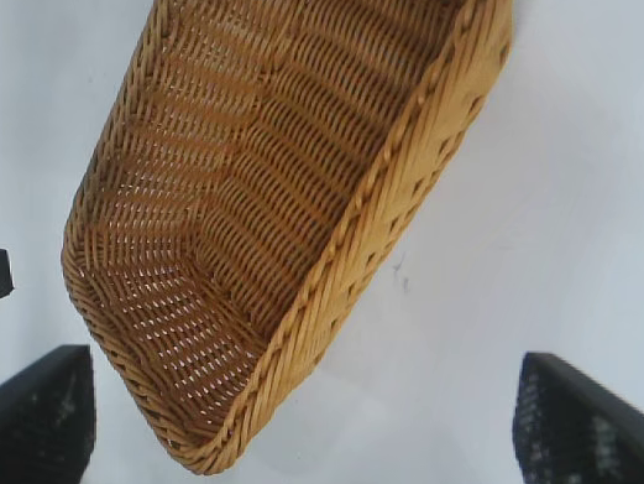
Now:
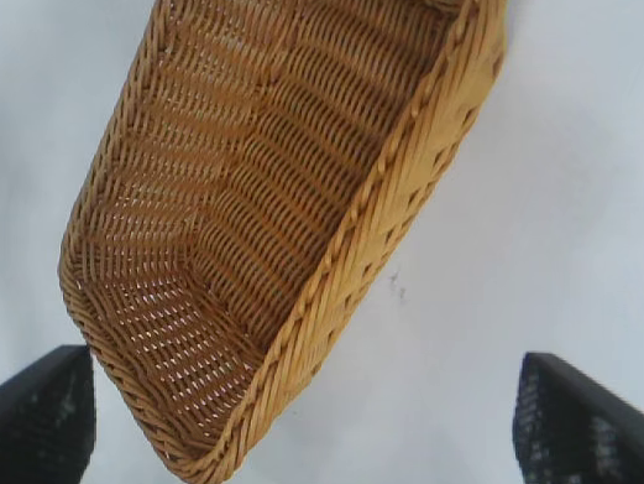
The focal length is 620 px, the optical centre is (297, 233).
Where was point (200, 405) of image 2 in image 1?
[203, 393]
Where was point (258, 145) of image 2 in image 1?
[262, 133]
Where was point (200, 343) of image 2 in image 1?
[203, 331]
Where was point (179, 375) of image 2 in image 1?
[182, 363]
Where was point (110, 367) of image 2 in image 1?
[113, 354]
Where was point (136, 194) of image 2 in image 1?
[139, 182]
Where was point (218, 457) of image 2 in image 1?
[220, 444]
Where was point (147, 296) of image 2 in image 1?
[150, 284]
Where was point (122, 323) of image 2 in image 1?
[125, 311]
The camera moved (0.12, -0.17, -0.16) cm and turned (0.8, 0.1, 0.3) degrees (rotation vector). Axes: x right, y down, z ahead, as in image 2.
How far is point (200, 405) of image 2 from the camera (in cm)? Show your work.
Match in image 1: (203, 393)
Lens distortion: small
Corrected for the turn = (203, 393) rotated by (-0.8, -0.1, -0.3) degrees = (202, 403)
Parallax in x = 202 - 200 = 2 px, too small to triangulate
Depth by eye ≈ 33.8 cm
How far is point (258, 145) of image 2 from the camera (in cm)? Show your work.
Match in image 1: (262, 133)
Lens distortion: small
Corrected for the turn = (262, 133) rotated by (-0.8, -0.1, -0.3) degrees = (260, 142)
Parallax in y = 142 - 145 = -3 px, too small to triangulate
Depth by eye ≈ 39.4 cm
